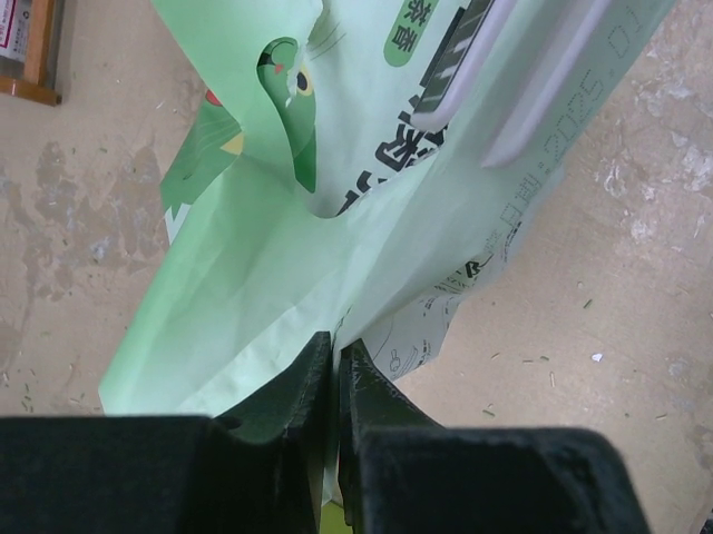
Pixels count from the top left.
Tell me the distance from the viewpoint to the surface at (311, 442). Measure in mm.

80

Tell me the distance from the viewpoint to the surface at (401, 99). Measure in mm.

151

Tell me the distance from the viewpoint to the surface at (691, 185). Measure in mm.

245

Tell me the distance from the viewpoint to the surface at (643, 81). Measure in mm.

243

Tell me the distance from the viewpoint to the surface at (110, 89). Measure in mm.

316

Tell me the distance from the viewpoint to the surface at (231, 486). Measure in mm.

42

